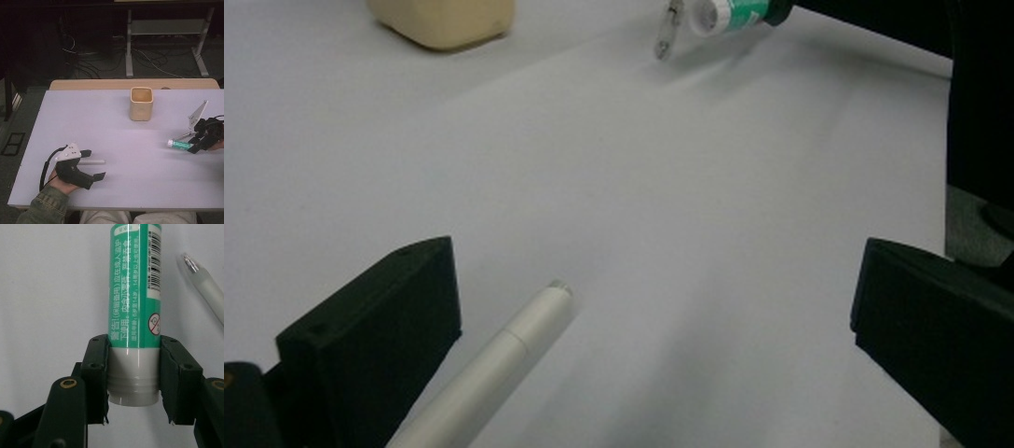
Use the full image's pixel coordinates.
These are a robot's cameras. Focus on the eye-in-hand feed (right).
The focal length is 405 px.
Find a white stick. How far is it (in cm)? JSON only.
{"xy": [494, 365], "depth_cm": 13.4}
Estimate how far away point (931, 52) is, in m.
0.470
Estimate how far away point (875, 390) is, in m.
0.156
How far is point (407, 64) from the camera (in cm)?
25.9
